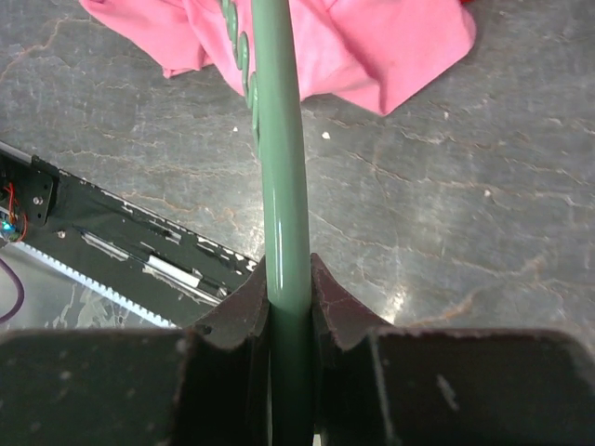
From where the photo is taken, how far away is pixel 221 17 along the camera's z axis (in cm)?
35.2

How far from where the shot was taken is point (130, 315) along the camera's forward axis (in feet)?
1.469

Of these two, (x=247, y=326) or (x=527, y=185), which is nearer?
(x=247, y=326)

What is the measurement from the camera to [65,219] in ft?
1.512

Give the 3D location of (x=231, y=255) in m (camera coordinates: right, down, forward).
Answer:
(-0.073, 0.035, 0.403)

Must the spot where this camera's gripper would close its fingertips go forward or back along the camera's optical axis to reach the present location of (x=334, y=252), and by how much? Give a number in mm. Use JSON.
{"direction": "forward", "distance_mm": 220}

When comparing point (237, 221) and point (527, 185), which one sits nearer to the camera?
point (527, 185)

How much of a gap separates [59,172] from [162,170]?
6.06 inches

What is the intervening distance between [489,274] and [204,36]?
35.3 centimetres

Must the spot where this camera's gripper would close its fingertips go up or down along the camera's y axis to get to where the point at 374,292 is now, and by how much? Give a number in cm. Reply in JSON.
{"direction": "down", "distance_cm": 5.1}

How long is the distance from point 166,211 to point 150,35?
18.3cm

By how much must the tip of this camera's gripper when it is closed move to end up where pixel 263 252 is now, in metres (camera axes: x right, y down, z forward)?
(-0.035, 0.014, 0.243)

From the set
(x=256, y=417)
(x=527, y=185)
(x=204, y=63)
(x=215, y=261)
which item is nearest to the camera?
(x=256, y=417)

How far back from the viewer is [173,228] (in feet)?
1.376

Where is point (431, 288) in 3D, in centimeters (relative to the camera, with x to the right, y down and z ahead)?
(12.9, 6.2, 34.7)

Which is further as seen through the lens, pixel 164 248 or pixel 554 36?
pixel 164 248

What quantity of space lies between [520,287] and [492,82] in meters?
0.184

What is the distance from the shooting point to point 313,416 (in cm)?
9.3

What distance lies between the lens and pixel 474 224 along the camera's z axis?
1.082ft

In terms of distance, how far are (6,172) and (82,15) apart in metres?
0.222

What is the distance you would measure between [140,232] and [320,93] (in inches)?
10.52

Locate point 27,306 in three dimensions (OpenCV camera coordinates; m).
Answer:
(-0.373, 0.114, 0.497)

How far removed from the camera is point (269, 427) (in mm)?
91

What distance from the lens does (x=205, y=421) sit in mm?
44

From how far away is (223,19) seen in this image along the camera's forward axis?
35.2 centimetres

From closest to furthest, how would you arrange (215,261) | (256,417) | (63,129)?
(256,417)
(215,261)
(63,129)

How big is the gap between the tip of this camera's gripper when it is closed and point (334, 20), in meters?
0.227
